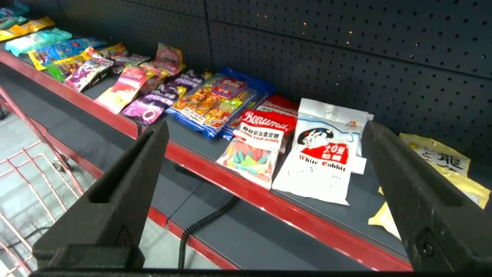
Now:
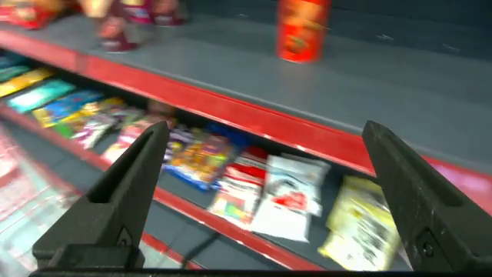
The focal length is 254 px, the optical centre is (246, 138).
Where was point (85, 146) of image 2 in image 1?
[80, 88]
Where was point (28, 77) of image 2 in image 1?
[29, 25]
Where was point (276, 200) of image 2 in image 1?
[308, 152]
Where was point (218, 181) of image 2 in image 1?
[232, 130]
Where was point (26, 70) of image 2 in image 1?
[29, 19]
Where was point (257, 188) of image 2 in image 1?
[281, 134]
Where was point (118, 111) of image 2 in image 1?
[121, 58]
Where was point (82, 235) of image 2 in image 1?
on the gripper
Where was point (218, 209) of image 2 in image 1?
[231, 161]
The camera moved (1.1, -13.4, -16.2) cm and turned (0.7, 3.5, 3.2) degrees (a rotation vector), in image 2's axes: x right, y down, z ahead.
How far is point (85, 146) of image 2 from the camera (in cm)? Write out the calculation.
Match in image 1: (80, 88)
Lens distortion: small
Without the rotation = (80, 88) rotated by (-0.7, -3.5, -3.2) degrees = (55, 99)
Parallax in y = 99 - 146 = -47 px
Pixels from centre = 99 - 138 = -39 px
Depth = (focal length * move down - pixels from centre * move ahead) / parallax = (254 * (-13.4) - (-39) * (-16.2)) / (-47) = (-3403.6 - 631.8) / (-47) = -4035.4 / (-47) = 85.9 cm
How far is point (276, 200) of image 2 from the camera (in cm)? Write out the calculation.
Match in image 1: (308, 152)
Lens distortion: small
Without the rotation = (308, 152) rotated by (-0.7, -3.5, -3.2) degrees = (293, 152)
Parallax in y = 152 - 200 = -48 px
Pixels from centre = 152 - 138 = 14 px
Depth = (focal length * move down - pixels from centre * move ahead) / parallax = (254 * (-13.4) - 14 * (-16.2)) / (-48) = (-3403.6 - (-226.8)) / (-48) = -3176.8 / (-48) = 66.2 cm
